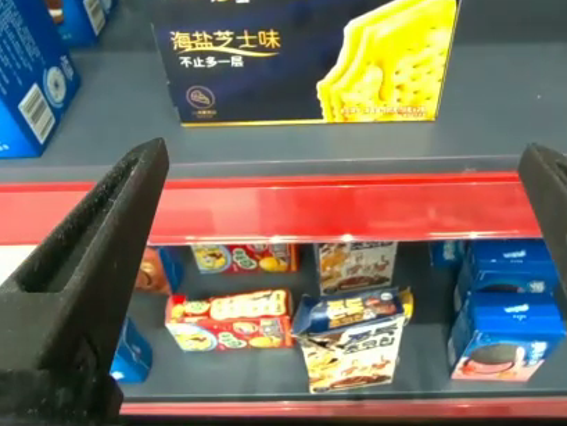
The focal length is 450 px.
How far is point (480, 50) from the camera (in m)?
0.328
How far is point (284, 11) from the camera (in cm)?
23.0
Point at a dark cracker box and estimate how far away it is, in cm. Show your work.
Pixel: (315, 29)
Edges: (153, 26), (455, 26)
Span in pixels = 455 - 153 = 302 px
Real span ≈ 15.7 cm
Distance = focal length * real span / span in pixels = 450 * 15.7 / 302 = 23.4 cm
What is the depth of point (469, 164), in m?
0.254
